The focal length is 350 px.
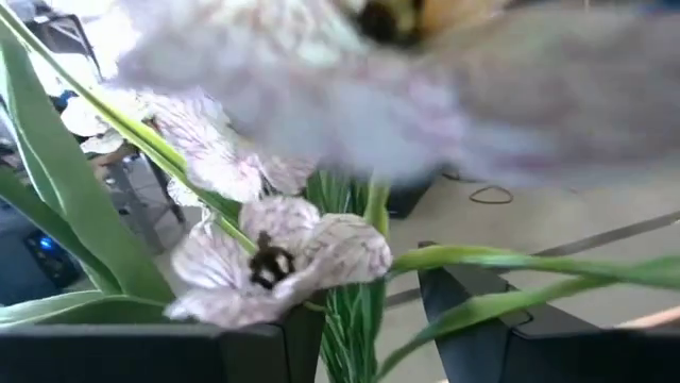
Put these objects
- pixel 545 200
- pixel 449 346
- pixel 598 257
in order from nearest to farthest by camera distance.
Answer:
pixel 449 346 < pixel 598 257 < pixel 545 200

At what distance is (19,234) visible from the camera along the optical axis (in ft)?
7.663

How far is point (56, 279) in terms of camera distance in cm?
246.2

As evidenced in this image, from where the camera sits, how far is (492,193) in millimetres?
2258

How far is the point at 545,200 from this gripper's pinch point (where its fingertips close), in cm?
224.6

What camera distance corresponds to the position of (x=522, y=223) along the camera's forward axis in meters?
1.869

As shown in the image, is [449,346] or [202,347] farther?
[449,346]

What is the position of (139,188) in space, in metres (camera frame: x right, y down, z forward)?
(-1.707, -0.049, 2.869)

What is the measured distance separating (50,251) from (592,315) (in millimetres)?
3286

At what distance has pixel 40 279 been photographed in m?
2.416

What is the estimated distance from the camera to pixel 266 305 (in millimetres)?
64

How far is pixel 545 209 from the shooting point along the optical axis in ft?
6.358

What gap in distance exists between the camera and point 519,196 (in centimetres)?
213.1

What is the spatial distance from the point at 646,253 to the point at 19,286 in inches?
146.58

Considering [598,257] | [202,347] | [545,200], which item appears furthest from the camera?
[545,200]

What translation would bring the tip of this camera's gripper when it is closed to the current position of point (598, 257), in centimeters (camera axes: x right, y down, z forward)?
(110.7, 25.7, 137.9)

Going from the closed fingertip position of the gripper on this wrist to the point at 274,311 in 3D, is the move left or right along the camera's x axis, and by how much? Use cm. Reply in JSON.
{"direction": "left", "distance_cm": 2.3}

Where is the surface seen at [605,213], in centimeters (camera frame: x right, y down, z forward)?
(135.0, 9.6, 175.5)

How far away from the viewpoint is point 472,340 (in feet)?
0.232

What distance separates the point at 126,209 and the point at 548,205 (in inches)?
113.96

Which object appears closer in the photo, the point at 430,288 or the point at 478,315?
the point at 478,315

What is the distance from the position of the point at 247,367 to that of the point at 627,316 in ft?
5.276

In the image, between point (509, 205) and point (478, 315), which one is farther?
point (509, 205)

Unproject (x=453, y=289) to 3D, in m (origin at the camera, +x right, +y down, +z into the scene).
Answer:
(0.025, 0.022, 0.079)

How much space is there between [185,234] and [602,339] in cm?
316.1

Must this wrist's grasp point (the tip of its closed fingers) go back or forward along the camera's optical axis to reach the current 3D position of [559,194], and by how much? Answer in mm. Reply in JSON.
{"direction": "forward", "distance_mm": 1924}

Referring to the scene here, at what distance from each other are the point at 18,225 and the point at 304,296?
3.349 metres
